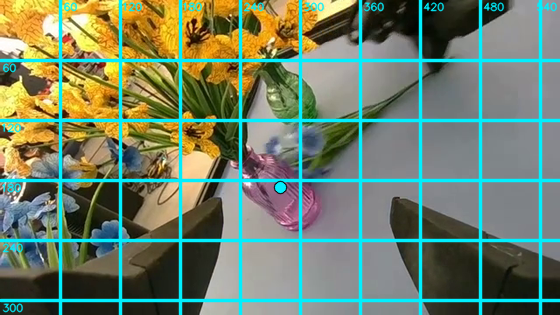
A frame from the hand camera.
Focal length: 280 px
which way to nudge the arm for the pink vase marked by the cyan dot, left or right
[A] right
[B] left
[B]

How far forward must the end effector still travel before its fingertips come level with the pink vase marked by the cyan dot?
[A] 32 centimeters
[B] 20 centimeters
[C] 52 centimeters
[B]

